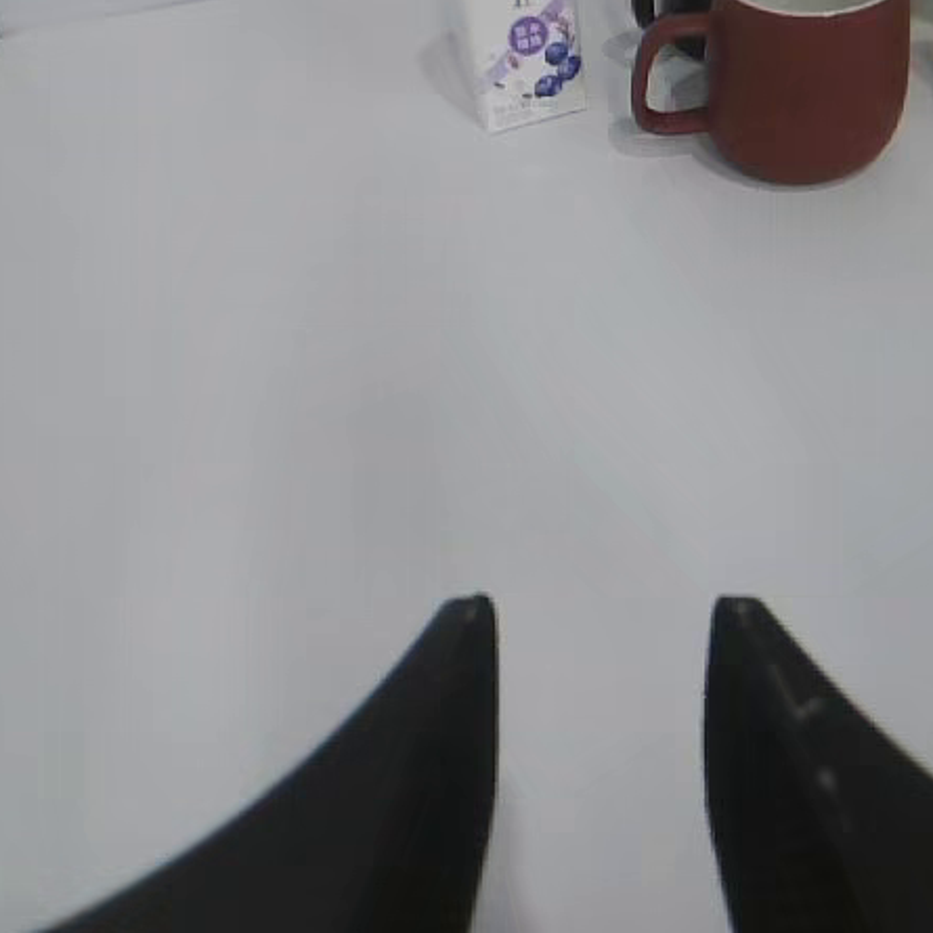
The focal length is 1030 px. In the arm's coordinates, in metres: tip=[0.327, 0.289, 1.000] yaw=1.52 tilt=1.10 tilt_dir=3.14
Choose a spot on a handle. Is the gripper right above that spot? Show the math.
Handle: at (680, 26)
Spot straight below the gripper: below the image
Error right in the image: about 0.028 m
Error up in the image: about 0.358 m
Image right, in the arm's axes = (cos(yaw), sin(yaw)) = (cos(1.52), sin(1.52)) = (0.051, 0.999)
Image up, in the arm's axes = (-sin(yaw), cos(yaw)) = (-0.999, 0.051)
Move = error right * image right + error up * image up = 0.028 * (0.051, 0.999) + 0.358 * (-0.999, 0.051) = (-0.356, 0.046) m
New position = tip + move = (0.327, 0.289) + (-0.356, 0.046) = (-0.029, 0.335) m
Distance to move = sqrt((-0.356)^2 + 0.046^2) = 0.359 m
Lined up (within 0.02 m)? 0.359 >= 0.02, so no
